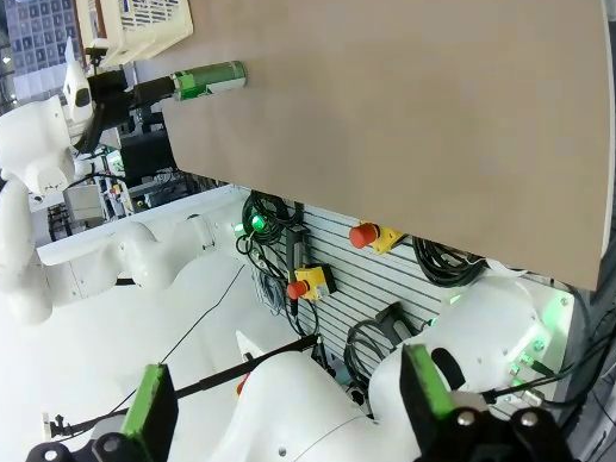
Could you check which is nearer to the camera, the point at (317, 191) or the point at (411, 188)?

That would be the point at (411, 188).

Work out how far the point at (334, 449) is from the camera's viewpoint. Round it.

Roughly 40 cm from the viewpoint.

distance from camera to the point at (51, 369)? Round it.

Approximately 131 cm.

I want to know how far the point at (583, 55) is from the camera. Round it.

Approximately 31 cm.

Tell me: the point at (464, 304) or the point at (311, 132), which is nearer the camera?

The point at (464, 304), it seems.

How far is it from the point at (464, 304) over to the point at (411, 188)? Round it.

Just about 18 cm.

